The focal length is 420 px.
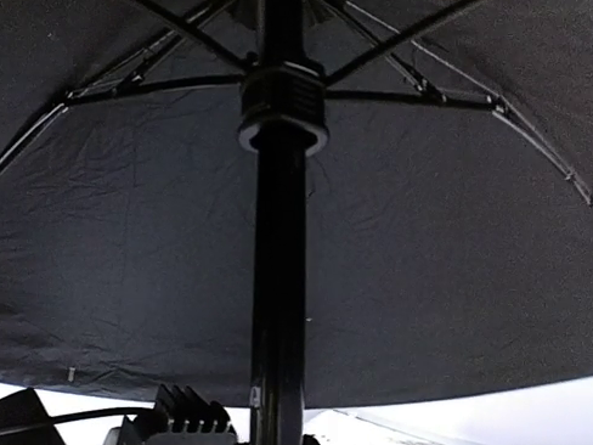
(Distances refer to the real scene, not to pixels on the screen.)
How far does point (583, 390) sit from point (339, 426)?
1.544ft

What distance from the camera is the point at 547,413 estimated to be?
1.544ft

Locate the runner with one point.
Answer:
(282, 110)

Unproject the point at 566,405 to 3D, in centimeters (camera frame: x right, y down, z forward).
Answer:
(36.8, 23.7, 44.5)

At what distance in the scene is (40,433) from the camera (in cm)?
15.8

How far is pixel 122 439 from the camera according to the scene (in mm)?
109

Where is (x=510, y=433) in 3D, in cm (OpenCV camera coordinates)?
(33.1, 31.2, 52.3)

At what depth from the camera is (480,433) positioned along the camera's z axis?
0.57 m

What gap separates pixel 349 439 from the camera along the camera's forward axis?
2.279 feet

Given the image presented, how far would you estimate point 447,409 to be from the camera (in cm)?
62.3

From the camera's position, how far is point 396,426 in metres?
0.69

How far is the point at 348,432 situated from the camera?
72.0cm
